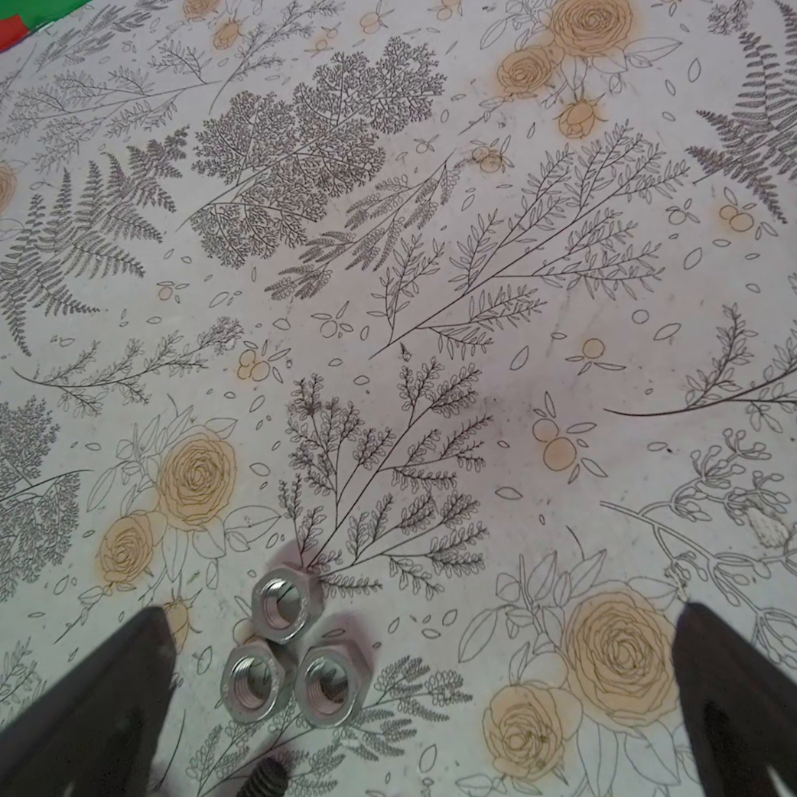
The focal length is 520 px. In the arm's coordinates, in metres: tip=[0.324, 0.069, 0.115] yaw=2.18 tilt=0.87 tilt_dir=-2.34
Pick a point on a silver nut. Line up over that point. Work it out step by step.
Silver nut: pixel (333, 678)
Where the gripper would land: (490, 606)
Error right in the picture ~ -0.059 m
Error up in the picture ~ -0.023 m
Picture right, in the arm's axes = (cos(yaw), sin(yaw)) = (cos(2.18), sin(2.18)) = (-0.572, 0.820)
Picture up, in the arm's axes = (-sin(yaw), cos(yaw)) = (-0.820, -0.572)
Move = error right * picture right + error up * picture up = -0.059 * (-0.572, 0.820) + (-0.023) * (-0.820, -0.572) = (0.053, -0.035) m
Target = tip + move = (0.324, 0.069) + (0.053, -0.035) = (0.377, 0.034) m
Distance to move = sqrt(0.053**2 + (-0.035)**2) = 0.064 m
Already lined up (within 0.02 m)? 0.064 >= 0.02, so no
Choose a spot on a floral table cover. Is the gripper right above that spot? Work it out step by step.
Floral table cover: pixel (531, 261)
Where the gripper would land: (490, 606)
Error right in the picture ~ 0.025 m
Error up in the picture ~ 0.130 m
Picture right, in the arm's axes = (cos(yaw), sin(yaw)) = (cos(2.18), sin(2.18)) = (-0.572, 0.820)
Picture up, in the arm's axes = (-sin(yaw), cos(yaw)) = (-0.820, -0.572)
Move = error right * picture right + error up * picture up = 0.025 * (-0.572, 0.820) + 0.130 * (-0.820, -0.572) = (-0.121, -0.054) m
Target = tip + move = (0.324, 0.069) + (-0.121, -0.054) = (0.203, 0.015) m
Distance to move = sqrt((-0.121)**2 + (-0.054)**2) = 0.133 m
Lined up (within 0.02 m)? 0.133 >= 0.02, so no
